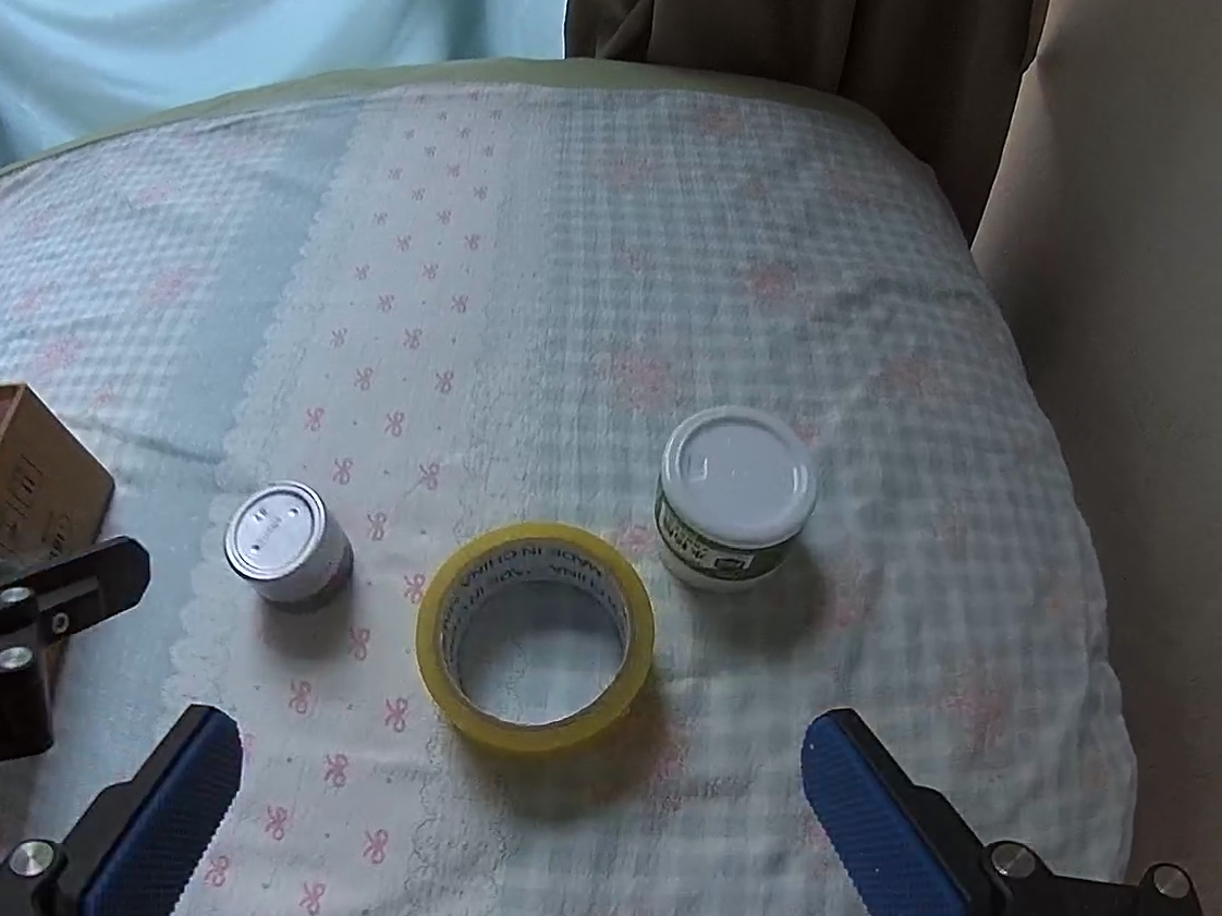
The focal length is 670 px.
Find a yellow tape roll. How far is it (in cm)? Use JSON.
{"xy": [566, 553], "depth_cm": 27.5}
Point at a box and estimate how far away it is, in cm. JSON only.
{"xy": [46, 490], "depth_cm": 28.8}
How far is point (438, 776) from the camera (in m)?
0.27
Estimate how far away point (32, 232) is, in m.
0.51
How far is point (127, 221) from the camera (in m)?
0.48
